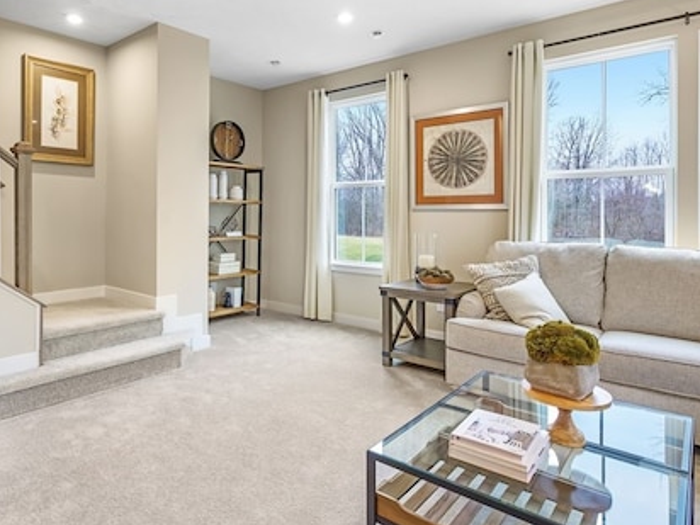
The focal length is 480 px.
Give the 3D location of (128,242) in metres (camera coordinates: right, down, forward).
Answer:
(-1.97, -0.18, 4.00)

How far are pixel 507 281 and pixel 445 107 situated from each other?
179cm

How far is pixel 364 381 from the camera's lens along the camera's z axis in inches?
138

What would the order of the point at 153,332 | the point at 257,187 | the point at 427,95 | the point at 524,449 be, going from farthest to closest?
the point at 257,187
the point at 427,95
the point at 153,332
the point at 524,449

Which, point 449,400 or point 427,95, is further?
point 427,95

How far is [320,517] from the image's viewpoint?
6.45 feet

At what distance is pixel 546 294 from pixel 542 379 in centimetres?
166

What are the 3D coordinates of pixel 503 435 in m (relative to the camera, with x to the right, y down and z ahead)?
(0.49, 0.56, 1.68)

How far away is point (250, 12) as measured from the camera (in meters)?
3.48

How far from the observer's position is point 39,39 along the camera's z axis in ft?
11.8

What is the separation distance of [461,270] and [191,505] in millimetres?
3056

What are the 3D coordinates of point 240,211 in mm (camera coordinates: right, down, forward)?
(-1312, -613, 5463)

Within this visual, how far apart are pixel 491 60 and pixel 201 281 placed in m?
3.18

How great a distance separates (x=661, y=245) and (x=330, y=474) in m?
2.82

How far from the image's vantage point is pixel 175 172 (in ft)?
12.6

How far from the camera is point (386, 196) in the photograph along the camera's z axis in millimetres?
4734

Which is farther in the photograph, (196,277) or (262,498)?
(196,277)

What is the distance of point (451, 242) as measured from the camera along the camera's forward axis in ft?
14.6

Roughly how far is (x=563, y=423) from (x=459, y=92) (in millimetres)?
3224

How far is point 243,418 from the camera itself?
9.20ft

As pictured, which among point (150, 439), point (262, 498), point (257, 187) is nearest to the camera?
point (262, 498)

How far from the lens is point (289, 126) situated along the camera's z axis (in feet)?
18.0

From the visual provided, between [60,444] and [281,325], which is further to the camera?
[281,325]
